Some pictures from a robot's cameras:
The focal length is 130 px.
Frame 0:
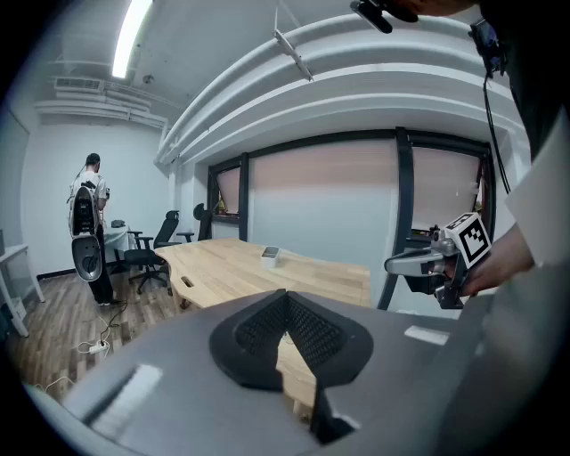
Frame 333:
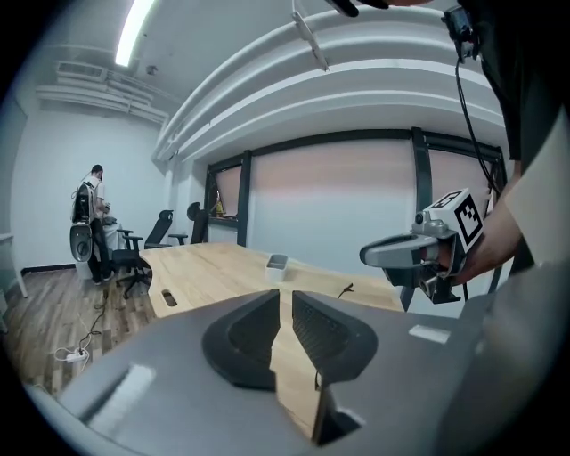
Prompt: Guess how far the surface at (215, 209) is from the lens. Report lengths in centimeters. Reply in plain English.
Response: Somewhere near 218.6 centimeters.

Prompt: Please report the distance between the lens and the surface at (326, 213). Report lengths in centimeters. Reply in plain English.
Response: About 112.2 centimeters.

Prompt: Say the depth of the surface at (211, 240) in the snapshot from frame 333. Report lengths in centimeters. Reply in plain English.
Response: It's about 211.6 centimeters away.

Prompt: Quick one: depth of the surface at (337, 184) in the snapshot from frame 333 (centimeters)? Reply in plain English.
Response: 106.2 centimeters or so.

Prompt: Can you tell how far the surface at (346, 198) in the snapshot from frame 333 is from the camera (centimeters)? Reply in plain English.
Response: That's 103.0 centimeters.

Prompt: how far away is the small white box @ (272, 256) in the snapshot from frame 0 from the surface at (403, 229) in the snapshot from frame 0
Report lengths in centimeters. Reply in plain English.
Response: It's about 94.9 centimeters.

